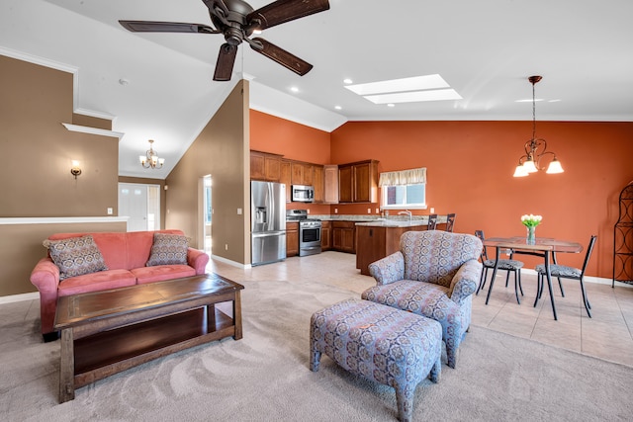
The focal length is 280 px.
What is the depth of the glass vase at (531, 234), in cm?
353.7
